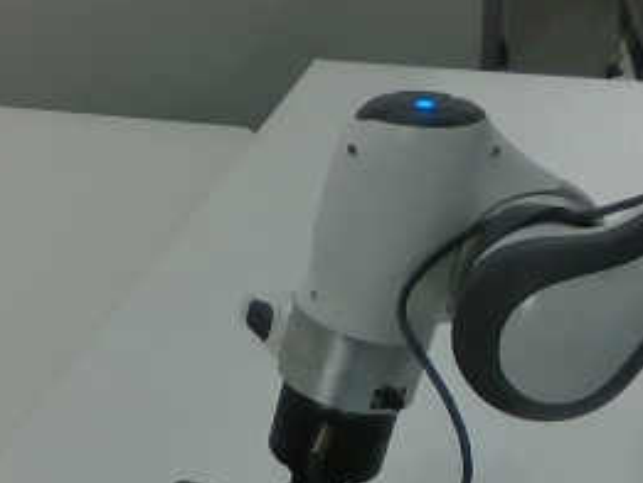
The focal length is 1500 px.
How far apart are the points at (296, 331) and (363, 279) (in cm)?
5.9
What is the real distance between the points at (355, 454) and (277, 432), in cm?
5.2
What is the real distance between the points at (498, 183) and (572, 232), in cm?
7.2
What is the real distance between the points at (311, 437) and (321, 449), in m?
0.01
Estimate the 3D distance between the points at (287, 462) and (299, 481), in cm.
1.4
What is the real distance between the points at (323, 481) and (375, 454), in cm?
3.6
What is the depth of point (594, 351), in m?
0.77
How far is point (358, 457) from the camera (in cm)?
91.4
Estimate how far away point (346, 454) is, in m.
0.91
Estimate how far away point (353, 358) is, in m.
0.87
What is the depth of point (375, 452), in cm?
91.9
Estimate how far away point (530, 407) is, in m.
0.80
